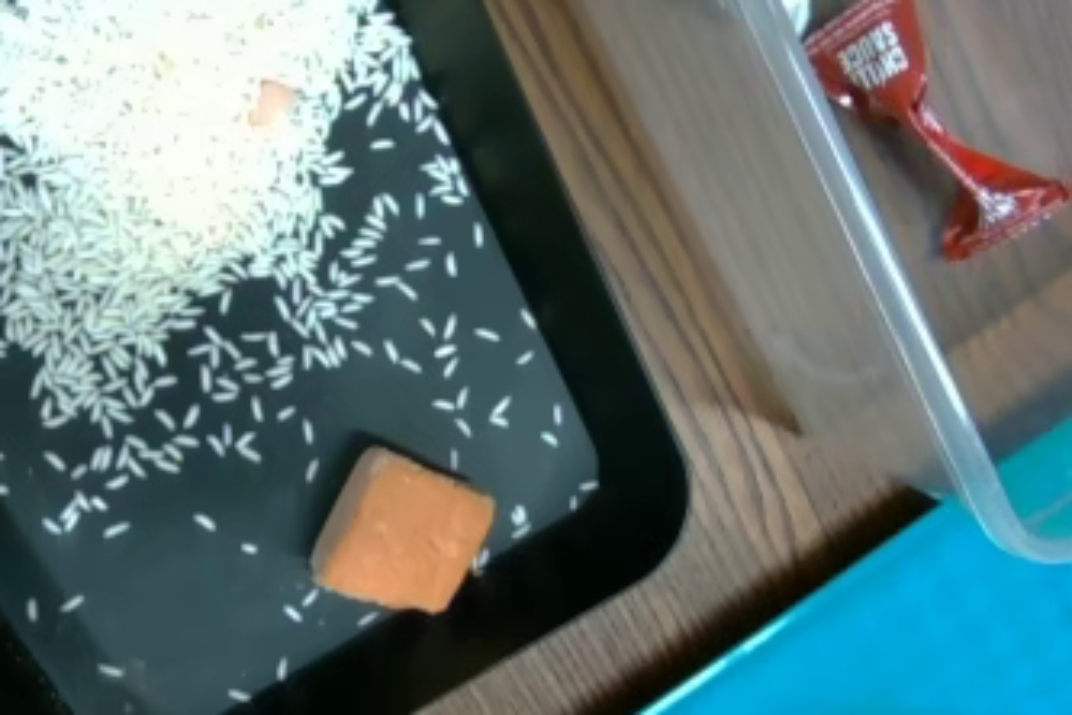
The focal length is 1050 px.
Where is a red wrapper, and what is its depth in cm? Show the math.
Location: (867, 49)
Edges: (853, 8), (1016, 236)
Span in pixels = √((1016 − 853)² + (236 − 8)²) = 280 px
True span ≈ 8.0 cm
Depth = focal length × true span ÷ span in pixels = 1050 × 8.0 ÷ 280 = 30.0 cm
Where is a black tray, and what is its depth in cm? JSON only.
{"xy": [152, 703], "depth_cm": 29.3}
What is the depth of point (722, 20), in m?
0.206
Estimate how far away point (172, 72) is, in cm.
25.8
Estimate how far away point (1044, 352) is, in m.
0.334
